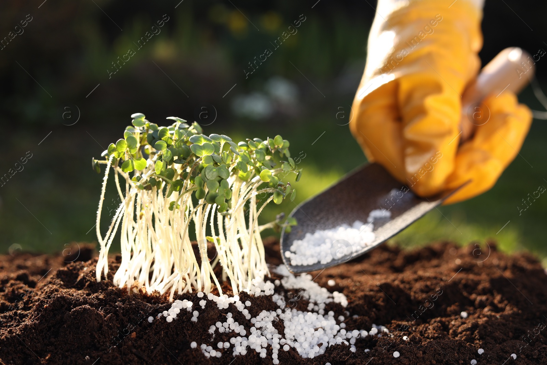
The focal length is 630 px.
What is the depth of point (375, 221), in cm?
45.3
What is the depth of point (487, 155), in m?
0.470
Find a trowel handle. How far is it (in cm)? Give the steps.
Pixel: (496, 83)
Edges: (460, 142), (525, 51)
Apparent span = √((525 − 460)² + (142 − 51)²) = 112 px
True span ≈ 8.7 cm
Depth = focal length × true span / apparent span = 630 × 8.7 / 112 = 48.9 cm
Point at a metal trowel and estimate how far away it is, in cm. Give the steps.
Pixel: (390, 189)
Edges: (289, 268), (530, 60)
Apparent span = √((530 − 289)² + (268 − 60)²) = 318 px
True span ≈ 23.6 cm
Depth = focal length × true span / apparent span = 630 × 23.6 / 318 = 46.8 cm
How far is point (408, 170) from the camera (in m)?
0.461
